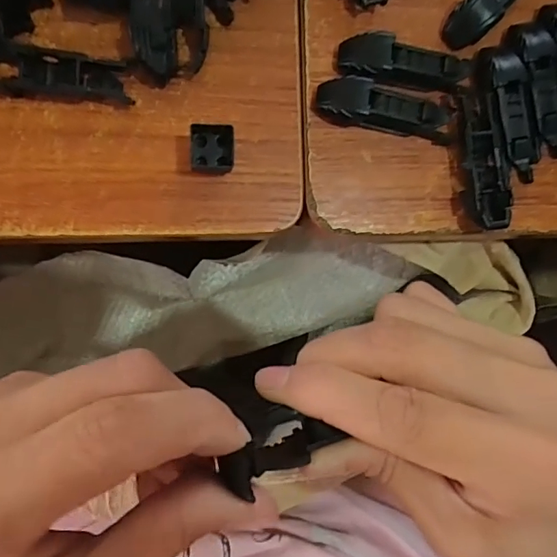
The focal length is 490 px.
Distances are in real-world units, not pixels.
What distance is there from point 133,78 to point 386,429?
0.196m

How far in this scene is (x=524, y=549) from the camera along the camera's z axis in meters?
0.132

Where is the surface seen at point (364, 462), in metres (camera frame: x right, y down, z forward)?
(0.025, 0.054, 0.144)

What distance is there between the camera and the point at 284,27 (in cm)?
24.6

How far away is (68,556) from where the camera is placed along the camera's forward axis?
0.383 ft

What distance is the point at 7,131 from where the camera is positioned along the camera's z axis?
226 mm

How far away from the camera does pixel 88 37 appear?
23.1 centimetres

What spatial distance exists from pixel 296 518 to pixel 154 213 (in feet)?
0.722

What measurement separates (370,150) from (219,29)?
95mm

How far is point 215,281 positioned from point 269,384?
0.191 metres

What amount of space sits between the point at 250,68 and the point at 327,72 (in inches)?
1.53

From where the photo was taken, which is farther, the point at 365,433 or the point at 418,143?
the point at 418,143

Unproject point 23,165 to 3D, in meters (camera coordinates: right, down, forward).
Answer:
(-0.117, -0.052, 0.227)

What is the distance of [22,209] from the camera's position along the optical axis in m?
0.226

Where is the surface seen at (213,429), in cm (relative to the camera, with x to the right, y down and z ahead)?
(-1.6, 3.6, 11.9)

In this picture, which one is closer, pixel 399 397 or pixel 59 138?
pixel 399 397

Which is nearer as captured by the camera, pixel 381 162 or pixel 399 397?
pixel 399 397

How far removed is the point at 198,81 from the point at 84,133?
0.059 m

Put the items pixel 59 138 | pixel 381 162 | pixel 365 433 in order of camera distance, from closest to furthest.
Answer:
pixel 365 433, pixel 59 138, pixel 381 162

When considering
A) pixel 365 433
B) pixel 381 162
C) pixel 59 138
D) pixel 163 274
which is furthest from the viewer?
pixel 163 274

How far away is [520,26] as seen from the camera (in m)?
0.264

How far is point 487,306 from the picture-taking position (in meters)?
0.329

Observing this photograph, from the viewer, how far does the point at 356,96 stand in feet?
0.787
